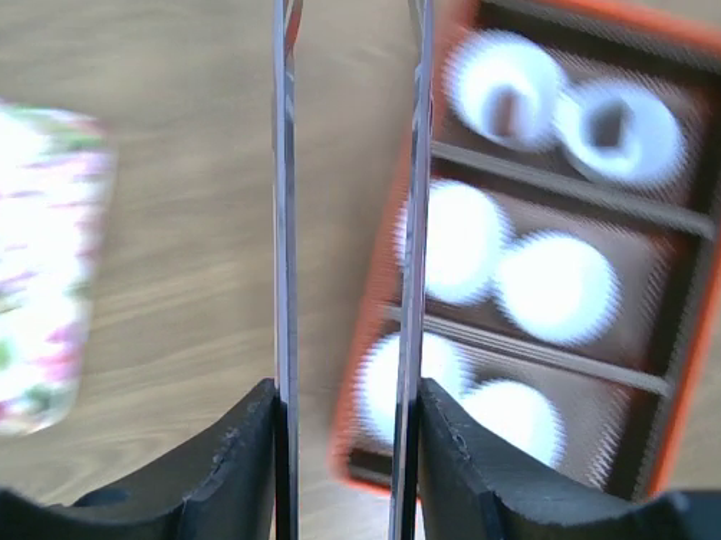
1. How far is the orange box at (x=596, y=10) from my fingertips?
12.7 inches
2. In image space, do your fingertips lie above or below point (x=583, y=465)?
above
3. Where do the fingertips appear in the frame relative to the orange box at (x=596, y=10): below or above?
below
